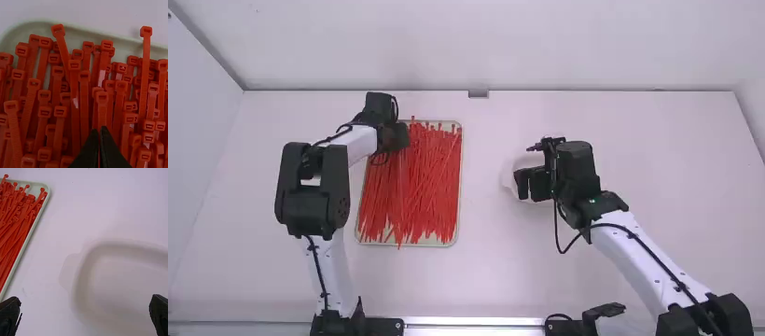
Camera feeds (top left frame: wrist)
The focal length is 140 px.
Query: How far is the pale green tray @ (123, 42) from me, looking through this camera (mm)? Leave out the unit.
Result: 118
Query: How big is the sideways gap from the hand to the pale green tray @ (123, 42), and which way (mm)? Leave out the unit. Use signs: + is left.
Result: -21
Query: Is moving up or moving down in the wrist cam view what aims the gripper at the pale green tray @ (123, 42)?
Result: up
